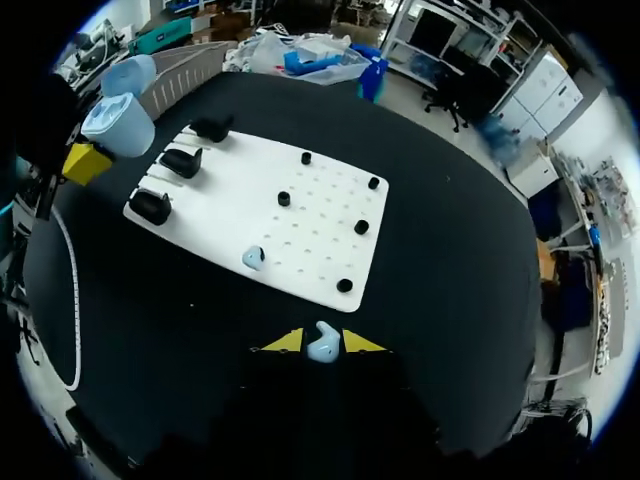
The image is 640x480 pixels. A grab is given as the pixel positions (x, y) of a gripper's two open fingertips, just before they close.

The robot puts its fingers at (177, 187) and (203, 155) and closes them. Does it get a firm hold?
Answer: Yes

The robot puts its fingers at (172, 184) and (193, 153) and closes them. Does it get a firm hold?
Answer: Yes

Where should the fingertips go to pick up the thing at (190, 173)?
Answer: [[158, 188], [203, 150]]

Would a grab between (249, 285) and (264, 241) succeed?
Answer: Yes

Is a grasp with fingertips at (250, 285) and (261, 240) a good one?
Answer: Yes

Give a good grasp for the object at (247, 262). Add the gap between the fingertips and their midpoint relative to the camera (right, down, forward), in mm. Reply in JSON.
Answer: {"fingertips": [[238, 260], [277, 265]], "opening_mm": 34, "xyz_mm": [-56, 10, 171]}

